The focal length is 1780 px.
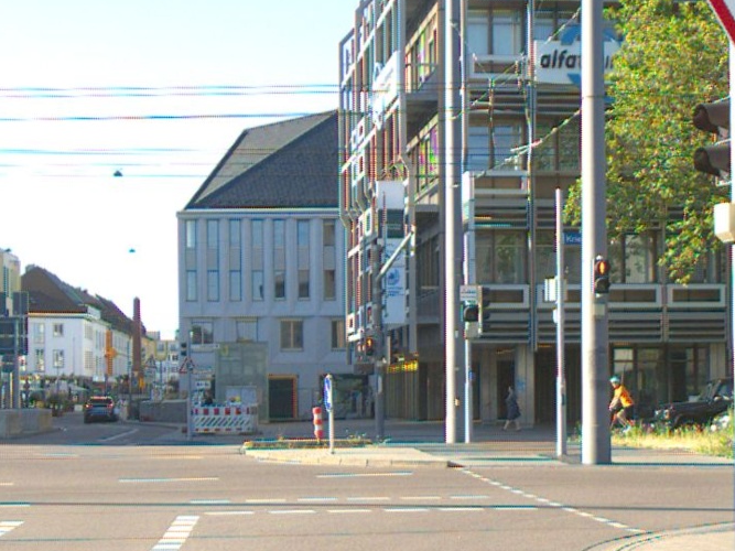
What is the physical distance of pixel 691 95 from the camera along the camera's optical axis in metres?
56.9

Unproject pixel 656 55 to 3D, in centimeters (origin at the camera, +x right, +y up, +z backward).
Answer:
(916, 661, -5679)

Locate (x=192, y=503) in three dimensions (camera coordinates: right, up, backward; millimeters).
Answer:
(-2166, -2679, -21869)

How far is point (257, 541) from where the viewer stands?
55.6 ft

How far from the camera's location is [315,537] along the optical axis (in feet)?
56.9

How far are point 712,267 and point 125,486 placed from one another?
1843 inches

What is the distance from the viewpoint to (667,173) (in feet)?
221

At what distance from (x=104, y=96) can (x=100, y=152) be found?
102 cm

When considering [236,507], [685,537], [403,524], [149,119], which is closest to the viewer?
[685,537]

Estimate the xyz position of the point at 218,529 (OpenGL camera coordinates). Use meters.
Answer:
(-1.53, -2.49, -18.24)

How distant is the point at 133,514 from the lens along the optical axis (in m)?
20.3

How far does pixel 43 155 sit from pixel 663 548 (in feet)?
66.7

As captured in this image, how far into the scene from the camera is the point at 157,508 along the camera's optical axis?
21.1m

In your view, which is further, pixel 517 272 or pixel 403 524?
pixel 517 272

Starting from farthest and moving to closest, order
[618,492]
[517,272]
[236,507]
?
[517,272] > [618,492] > [236,507]

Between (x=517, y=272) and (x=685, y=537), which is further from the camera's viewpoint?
(x=517, y=272)

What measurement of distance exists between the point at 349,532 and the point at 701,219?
166ft

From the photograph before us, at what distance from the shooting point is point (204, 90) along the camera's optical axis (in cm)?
3424

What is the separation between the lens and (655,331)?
66448 millimetres

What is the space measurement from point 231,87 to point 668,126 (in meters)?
27.6

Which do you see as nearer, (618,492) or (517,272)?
(618,492)

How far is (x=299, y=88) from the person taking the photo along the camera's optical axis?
34512 mm

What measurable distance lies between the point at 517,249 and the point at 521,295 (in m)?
1.70
